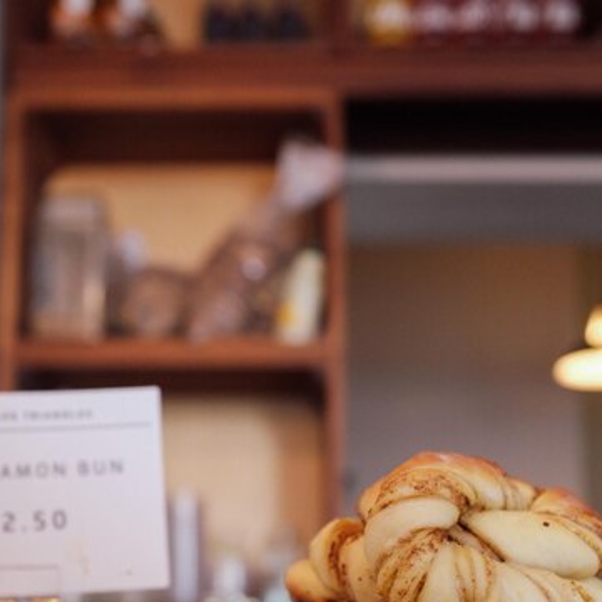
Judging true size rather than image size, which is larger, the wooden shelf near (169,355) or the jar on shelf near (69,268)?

wooden shelf

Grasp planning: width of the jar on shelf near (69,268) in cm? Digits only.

10

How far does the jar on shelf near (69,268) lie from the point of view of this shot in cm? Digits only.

244

